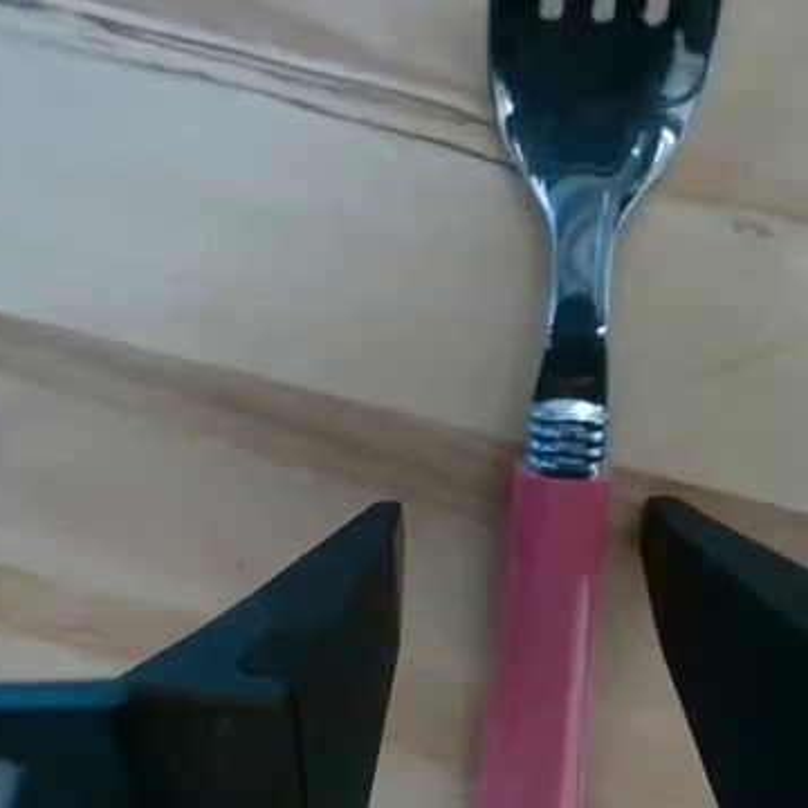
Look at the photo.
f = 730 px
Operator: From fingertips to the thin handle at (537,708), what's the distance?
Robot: 0.028 metres
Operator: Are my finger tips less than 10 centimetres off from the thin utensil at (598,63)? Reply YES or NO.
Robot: YES
